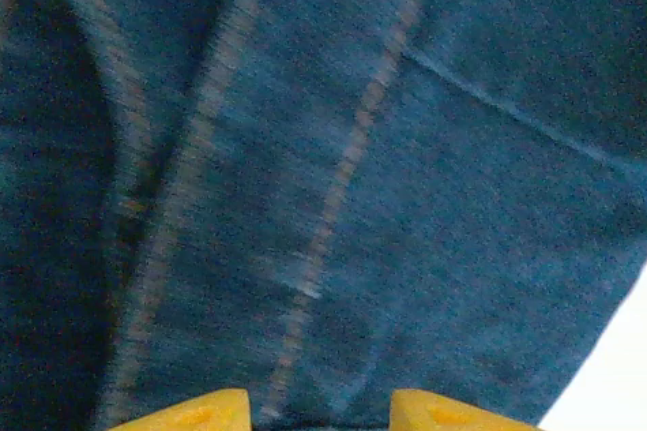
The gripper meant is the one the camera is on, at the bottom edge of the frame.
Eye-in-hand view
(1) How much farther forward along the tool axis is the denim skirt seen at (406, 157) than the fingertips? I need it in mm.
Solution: About 72 mm.
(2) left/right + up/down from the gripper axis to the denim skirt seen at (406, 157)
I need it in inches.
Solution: Right: 1.0 in; up: 0.8 in.
